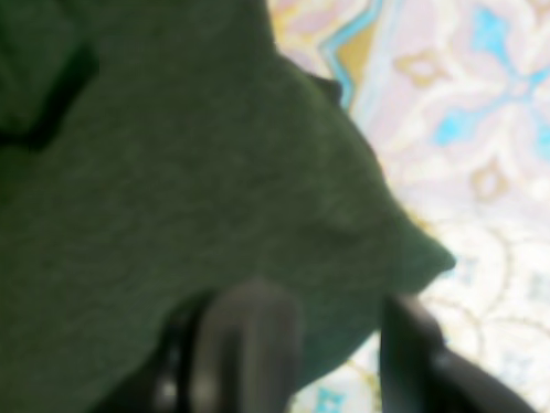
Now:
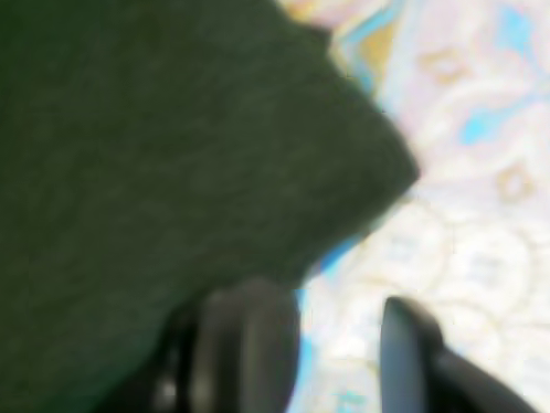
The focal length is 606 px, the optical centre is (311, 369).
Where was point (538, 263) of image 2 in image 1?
[512, 259]
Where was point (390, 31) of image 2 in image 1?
[369, 34]
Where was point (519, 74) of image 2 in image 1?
[489, 76]
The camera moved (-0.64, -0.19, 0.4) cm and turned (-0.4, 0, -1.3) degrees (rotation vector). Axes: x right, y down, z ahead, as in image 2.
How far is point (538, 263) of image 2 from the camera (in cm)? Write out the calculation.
Same point in image 1: (512, 259)
Lens distortion: small
Corrected for the turn = (512, 259) rotated by (0.4, 0, 1.3) degrees = (515, 259)
Parallax in x = 515 - 538 = -23 px
Pixels from centre = 515 - 311 = 204 px
Depth = (focal length * move right - pixels from centre * move ahead) / parallax = (606 * (-0.64) - 204 * 0.4) / (-23) = (-387.84 - 81.6) / (-23) = -469.44 / (-23) = 20.4 cm
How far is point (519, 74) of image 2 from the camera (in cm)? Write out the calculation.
Same point in image 1: (489, 76)
Lens distortion: small
Corrected for the turn = (489, 76) rotated by (0.4, 0, 1.3) degrees = (496, 75)
Parallax in x = 496 - 519 = -23 px
Pixels from centre = 496 - 311 = 185 px
Depth = (focal length * move right - pixels from centre * move ahead) / parallax = (606 * (-0.64) - 185 * 0.4) / (-23) = (-387.84 - 74) / (-23) = -461.84 / (-23) = 20.1 cm
